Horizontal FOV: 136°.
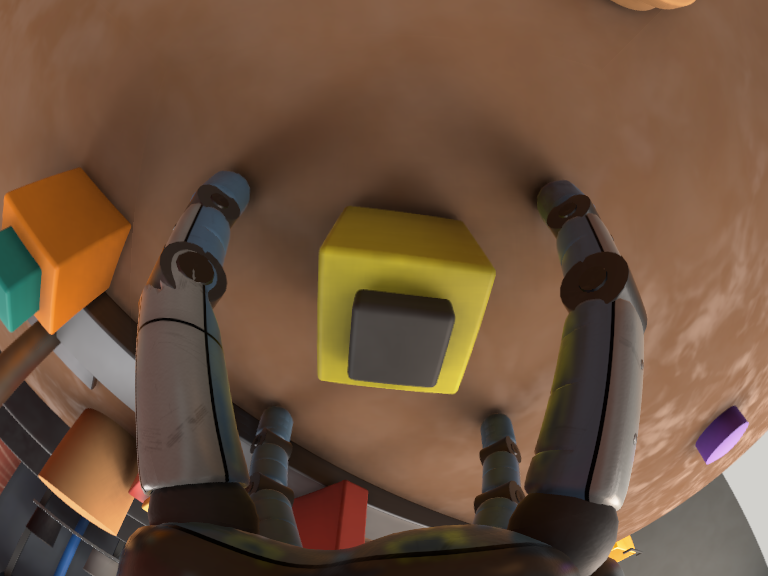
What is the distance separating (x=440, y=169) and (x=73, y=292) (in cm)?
16.5

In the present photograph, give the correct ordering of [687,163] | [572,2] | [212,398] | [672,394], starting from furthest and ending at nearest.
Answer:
[672,394] → [687,163] → [572,2] → [212,398]

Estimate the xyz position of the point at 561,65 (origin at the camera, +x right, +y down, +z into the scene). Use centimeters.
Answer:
(6.5, -8.2, 8.6)

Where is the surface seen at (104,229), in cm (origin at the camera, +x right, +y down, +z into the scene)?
(-12.3, -2.6, 10.3)

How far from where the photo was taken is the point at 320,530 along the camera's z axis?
5.75 inches

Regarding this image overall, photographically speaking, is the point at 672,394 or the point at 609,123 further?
the point at 672,394

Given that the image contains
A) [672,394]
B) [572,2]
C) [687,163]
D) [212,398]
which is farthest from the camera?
[672,394]

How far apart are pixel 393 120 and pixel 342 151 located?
0.02 m

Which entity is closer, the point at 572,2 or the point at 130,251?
the point at 572,2

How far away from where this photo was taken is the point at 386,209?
0.12 meters

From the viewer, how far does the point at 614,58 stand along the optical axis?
0.265 feet

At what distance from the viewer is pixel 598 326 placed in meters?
0.05

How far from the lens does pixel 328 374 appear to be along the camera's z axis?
0.311ft

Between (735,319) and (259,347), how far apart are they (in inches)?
12.57

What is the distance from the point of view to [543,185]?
0.11 m

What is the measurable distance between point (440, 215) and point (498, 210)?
0.074 ft

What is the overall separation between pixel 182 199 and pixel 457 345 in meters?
0.12

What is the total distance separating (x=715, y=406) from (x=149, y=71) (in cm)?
48.1

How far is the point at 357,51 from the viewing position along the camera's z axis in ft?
0.29

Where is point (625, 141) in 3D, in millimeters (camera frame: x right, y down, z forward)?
(98, -60, 96)

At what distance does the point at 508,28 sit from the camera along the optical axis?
8.2 centimetres

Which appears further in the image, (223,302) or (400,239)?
(223,302)

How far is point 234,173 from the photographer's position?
0.341ft
